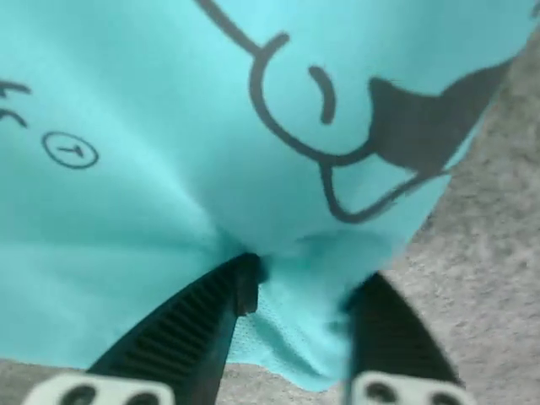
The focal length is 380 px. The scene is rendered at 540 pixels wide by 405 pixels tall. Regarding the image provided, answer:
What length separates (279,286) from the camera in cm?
12.6

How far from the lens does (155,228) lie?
12.2cm

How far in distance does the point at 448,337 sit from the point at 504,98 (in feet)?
0.339

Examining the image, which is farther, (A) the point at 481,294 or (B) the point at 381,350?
(A) the point at 481,294

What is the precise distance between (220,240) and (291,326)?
4.1 cm

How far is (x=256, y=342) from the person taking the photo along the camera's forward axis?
13.6 centimetres

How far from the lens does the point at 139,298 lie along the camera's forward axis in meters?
0.133

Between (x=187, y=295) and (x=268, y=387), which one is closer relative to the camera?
(x=187, y=295)

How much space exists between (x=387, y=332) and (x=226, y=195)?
5.8cm

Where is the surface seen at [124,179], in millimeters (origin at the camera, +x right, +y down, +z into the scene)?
(-46, -7, 113)

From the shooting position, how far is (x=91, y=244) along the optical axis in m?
0.125

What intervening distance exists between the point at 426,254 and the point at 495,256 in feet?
0.077

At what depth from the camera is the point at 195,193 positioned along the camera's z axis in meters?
0.114

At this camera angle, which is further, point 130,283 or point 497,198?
point 130,283

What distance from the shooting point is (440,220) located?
0.114m

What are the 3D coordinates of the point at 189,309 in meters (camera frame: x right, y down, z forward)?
(-0.023, 0.027, 0.097)

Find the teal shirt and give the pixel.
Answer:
(170, 126)

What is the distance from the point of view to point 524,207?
0.112 metres
